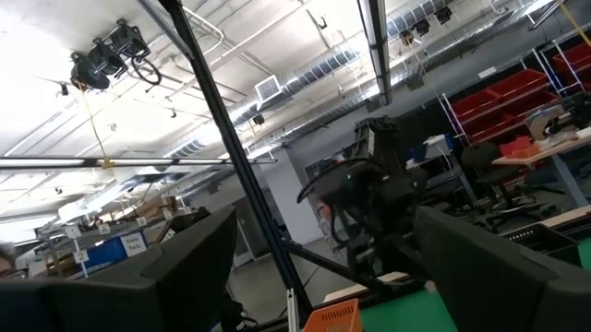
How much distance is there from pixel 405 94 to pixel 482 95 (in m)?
0.959

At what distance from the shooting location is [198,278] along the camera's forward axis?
0.244 feet

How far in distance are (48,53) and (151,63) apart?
0.699 m

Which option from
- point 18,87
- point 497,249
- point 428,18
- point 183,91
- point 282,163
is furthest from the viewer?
point 282,163

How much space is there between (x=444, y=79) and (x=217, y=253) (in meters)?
4.719

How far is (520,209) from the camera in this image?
9.480ft

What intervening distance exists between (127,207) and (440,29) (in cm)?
482.2

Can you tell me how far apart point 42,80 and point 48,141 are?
95.8cm

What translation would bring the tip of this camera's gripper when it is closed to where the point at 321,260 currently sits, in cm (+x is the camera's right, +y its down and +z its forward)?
(5.3, 21.1, 63.0)

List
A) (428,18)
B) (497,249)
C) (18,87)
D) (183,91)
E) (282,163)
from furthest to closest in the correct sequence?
(282,163)
(428,18)
(183,91)
(18,87)
(497,249)

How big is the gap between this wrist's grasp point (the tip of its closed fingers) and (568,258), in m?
0.577

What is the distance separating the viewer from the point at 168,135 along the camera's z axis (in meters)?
3.928

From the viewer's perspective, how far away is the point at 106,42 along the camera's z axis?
2198 mm

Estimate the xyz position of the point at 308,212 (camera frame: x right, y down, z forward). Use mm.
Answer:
(186, 659, 4406)

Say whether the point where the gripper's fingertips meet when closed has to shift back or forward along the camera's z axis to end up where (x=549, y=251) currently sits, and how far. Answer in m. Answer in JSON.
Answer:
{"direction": "forward", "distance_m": 0.444}

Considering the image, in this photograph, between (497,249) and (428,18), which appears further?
(428,18)

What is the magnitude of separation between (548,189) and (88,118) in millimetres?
4697

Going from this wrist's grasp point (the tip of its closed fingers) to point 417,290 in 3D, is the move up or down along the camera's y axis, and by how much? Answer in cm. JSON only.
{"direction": "down", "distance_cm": 25.6}

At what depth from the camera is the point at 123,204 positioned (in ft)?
13.835

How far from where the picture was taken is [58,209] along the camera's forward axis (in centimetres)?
409.6

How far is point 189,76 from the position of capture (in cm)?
309.7

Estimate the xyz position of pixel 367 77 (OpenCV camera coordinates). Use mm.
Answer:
(1051, -1331, 4380)

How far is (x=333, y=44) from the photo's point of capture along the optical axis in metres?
3.575

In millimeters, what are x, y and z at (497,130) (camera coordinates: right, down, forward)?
(2393, -444, 3536)

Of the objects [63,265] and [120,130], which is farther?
[120,130]

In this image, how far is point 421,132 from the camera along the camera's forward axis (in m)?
3.960
